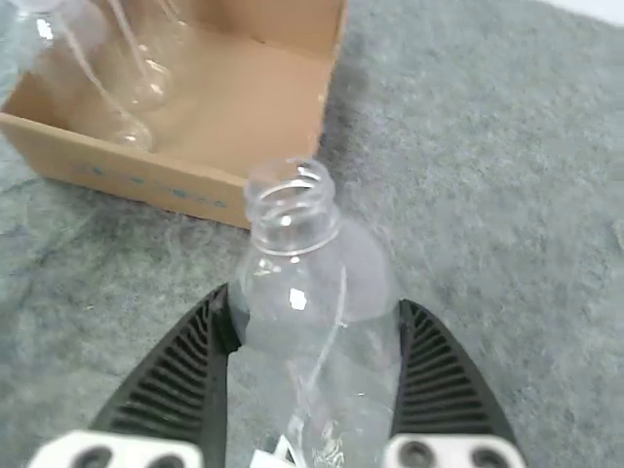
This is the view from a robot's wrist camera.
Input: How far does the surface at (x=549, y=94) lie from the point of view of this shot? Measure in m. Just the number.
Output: 0.353
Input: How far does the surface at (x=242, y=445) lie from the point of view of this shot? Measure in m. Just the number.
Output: 0.219
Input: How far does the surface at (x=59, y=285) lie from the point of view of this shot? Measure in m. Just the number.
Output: 0.241
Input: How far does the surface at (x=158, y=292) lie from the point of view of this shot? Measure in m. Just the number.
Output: 0.246
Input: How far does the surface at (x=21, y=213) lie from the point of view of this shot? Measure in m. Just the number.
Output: 0.256
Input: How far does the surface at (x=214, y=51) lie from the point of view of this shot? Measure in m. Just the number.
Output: 0.325
